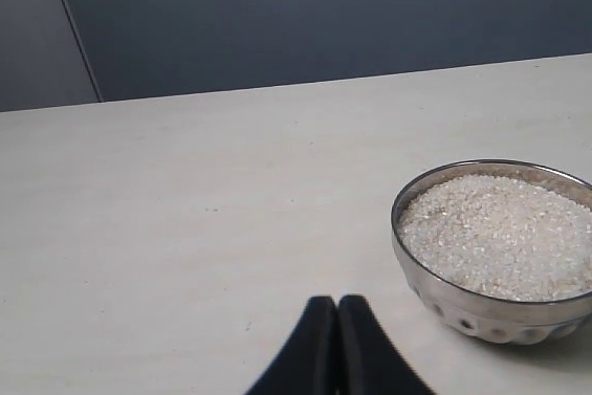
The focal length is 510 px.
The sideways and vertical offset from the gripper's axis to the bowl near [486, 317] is 8.0 cm right and 8.2 cm down.
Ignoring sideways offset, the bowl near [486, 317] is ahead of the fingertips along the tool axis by 13.1 cm.
